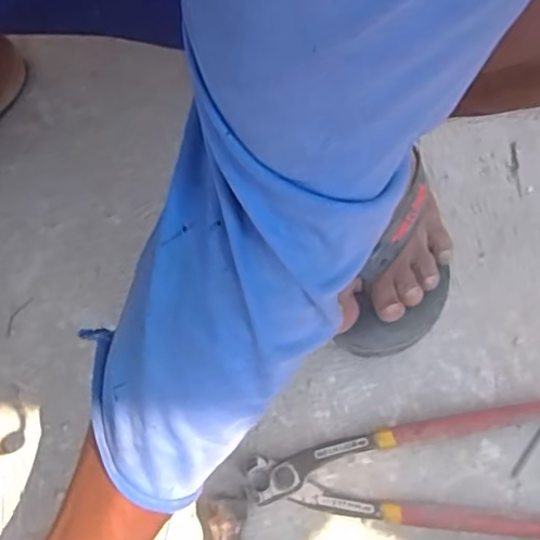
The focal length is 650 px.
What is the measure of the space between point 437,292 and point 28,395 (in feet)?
0.985

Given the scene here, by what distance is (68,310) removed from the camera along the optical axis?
1.535 feet

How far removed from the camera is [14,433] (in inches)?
17.04

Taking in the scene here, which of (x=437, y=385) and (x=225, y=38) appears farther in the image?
(x=437, y=385)

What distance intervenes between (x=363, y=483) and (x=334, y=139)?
0.309 meters

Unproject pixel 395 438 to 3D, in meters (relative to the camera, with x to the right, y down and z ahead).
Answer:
(0.082, 0.113, 0.428)

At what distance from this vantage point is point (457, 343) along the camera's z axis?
47.6cm

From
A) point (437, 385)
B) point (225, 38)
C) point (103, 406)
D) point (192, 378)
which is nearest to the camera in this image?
point (225, 38)

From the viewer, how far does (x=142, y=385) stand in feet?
0.818

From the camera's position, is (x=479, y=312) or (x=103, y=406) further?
(x=479, y=312)

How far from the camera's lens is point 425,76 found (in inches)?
6.95

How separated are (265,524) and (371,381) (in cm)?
12.4

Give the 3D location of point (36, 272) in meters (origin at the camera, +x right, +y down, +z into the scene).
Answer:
(-0.178, 0.003, 0.484)

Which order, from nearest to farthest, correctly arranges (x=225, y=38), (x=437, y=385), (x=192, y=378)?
1. (x=225, y=38)
2. (x=192, y=378)
3. (x=437, y=385)

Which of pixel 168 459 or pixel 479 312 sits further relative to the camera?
pixel 479 312

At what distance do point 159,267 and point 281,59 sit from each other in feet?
0.351

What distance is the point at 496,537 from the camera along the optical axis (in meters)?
0.422

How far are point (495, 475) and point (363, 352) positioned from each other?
120 millimetres

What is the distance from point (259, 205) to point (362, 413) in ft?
0.911

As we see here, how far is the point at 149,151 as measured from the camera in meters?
0.530

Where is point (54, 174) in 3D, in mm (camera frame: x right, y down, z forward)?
(-174, -76, 519)

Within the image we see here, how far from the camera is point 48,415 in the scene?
43.9cm

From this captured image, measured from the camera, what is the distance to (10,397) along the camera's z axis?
0.443 meters
